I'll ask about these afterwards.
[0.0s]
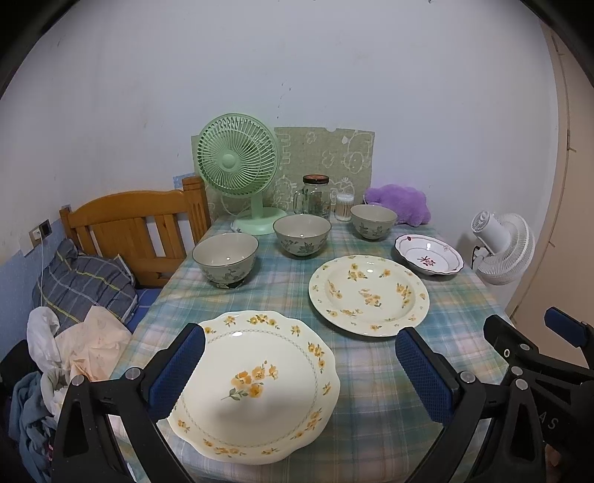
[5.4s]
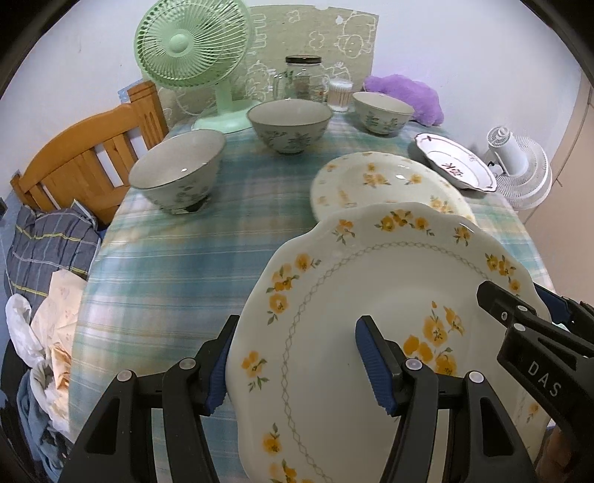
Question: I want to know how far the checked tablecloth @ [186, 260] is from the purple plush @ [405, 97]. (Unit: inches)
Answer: 22.2

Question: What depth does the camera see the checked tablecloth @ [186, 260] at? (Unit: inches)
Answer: 8.7

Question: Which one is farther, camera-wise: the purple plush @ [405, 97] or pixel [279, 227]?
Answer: purple plush @ [405, 97]

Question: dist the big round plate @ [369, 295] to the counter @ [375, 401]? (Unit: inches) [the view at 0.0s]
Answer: 7.6

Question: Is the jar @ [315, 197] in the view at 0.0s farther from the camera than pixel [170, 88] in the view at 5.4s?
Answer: yes

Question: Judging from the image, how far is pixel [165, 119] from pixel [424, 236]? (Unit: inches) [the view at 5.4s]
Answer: 26.5

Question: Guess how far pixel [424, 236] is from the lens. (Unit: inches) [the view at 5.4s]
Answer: 5.6

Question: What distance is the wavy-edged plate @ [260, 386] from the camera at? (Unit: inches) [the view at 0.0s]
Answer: 9.6

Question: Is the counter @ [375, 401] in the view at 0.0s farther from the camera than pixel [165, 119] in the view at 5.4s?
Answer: no

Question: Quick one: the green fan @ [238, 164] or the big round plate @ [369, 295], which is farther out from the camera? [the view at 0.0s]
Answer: green fan

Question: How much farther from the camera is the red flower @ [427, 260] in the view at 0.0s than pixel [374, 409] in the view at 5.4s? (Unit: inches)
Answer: 15.0

